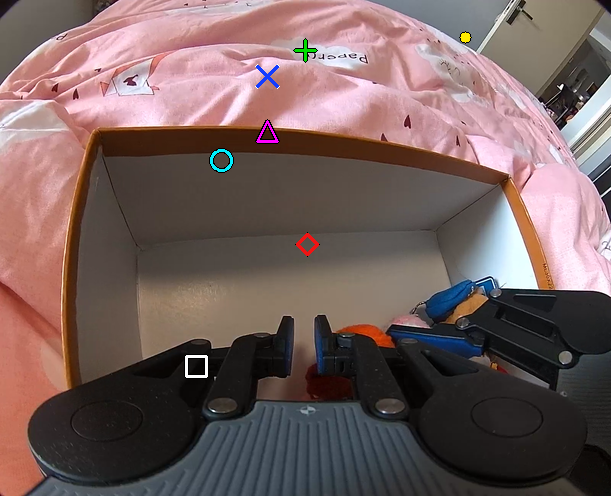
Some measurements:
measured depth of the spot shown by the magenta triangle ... 11.4 centimetres
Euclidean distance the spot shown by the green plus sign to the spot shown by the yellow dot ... 183.0 centimetres
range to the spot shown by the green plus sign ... 39.1 centimetres
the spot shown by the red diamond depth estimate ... 23.3 centimetres
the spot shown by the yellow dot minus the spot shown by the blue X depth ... 107.0 centimetres
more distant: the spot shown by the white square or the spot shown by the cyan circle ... The spot shown by the cyan circle
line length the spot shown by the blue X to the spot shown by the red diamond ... 16.5 centimetres
